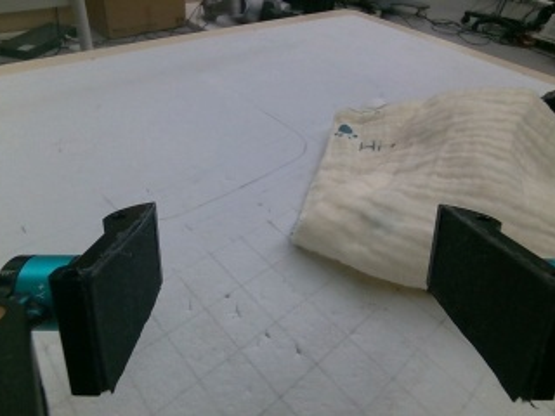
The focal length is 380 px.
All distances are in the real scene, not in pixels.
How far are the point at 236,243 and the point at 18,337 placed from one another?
14.4 centimetres

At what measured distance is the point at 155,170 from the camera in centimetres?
23.2

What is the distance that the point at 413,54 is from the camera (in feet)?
1.519

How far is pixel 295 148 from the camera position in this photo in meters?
0.271

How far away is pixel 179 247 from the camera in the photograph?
189 millimetres

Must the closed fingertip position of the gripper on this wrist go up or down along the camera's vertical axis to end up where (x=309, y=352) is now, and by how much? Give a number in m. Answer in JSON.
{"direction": "down", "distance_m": 0.052}

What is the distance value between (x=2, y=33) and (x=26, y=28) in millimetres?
128

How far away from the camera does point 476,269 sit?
84 mm

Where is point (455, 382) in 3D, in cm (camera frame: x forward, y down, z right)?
(15.5, 7.1, 7.2)

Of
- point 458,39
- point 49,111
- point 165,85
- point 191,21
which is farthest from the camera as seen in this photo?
point 458,39

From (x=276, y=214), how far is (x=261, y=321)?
70 mm

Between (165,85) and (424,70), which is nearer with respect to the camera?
(165,85)

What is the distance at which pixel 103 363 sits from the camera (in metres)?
0.065

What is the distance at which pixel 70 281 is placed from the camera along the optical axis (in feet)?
0.198

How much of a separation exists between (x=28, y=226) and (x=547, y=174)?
283 millimetres

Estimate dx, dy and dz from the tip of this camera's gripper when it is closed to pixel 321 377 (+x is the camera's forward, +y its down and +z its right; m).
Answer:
(0.035, 0.059, 0.013)

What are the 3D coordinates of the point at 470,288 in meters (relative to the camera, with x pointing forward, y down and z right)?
(0.085, 0.018, 0.043)

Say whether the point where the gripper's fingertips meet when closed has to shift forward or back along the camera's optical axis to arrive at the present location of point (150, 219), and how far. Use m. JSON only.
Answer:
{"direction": "back", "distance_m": 0.024}

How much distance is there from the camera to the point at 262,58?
0.394 metres

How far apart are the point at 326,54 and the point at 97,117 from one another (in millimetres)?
265

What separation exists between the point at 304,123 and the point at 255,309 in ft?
0.574

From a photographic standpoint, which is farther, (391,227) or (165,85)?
(165,85)

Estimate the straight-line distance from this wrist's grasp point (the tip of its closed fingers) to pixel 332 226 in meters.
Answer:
0.077

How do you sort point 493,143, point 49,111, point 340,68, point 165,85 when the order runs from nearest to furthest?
1. point 493,143
2. point 49,111
3. point 165,85
4. point 340,68

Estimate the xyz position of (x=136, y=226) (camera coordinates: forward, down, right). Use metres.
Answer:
(0.083, 0.004, -0.032)

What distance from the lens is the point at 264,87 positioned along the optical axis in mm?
341

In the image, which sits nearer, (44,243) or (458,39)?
(44,243)
